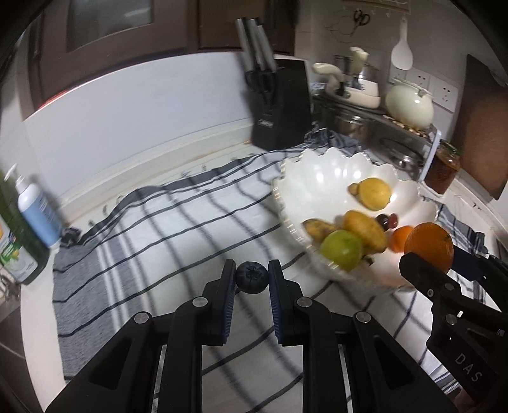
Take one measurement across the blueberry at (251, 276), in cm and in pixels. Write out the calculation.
Real span ~ 2.2 cm
Opposite edges: (251, 294), (252, 261)
Span in pixels = sqrt((252 - 251)**2 + (294 - 261)**2) = 33 px
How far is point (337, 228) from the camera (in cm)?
23.7
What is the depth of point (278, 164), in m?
0.40
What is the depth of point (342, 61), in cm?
38.3
